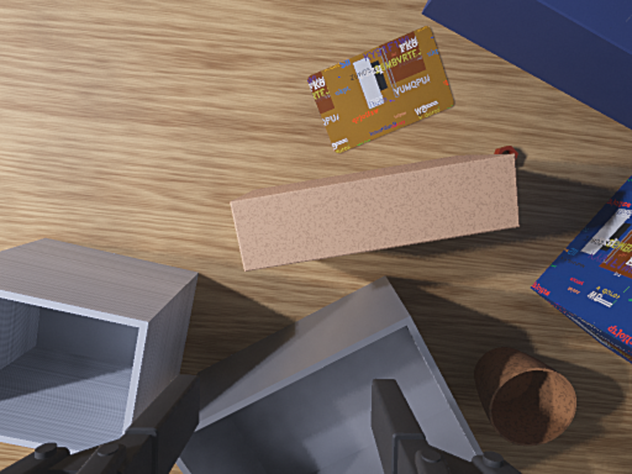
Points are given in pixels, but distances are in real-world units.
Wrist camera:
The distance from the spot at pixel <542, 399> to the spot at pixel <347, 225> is 21.4 cm.
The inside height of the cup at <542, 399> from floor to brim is 3.9 cm.
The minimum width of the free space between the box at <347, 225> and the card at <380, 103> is 1.5 cm.
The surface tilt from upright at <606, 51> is 0 deg.
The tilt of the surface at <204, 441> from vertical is 0 deg.
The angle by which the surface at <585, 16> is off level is 1 deg.
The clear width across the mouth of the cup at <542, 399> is 5.5 cm.
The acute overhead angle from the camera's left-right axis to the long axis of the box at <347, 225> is 9 deg.
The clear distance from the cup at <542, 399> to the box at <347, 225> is 10.5 cm.
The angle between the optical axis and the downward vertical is 11 deg.
